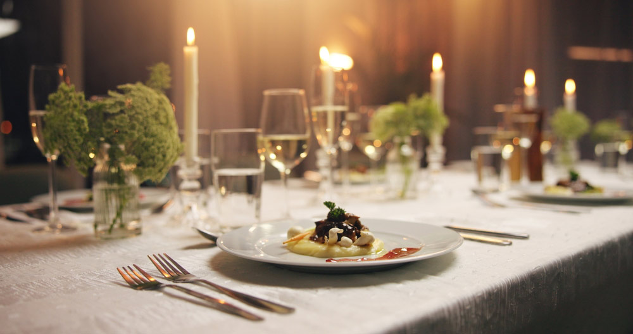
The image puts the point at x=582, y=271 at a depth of 80cm.
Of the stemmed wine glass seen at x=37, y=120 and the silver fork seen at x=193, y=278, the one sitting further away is the stemmed wine glass.
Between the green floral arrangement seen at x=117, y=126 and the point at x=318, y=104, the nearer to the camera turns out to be the green floral arrangement seen at x=117, y=126.
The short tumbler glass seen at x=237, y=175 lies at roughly 93cm from the camera.
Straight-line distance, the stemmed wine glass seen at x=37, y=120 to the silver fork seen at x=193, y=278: 40cm.
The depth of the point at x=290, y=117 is 98cm.
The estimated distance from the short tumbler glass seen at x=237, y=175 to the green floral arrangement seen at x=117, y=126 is 17cm.
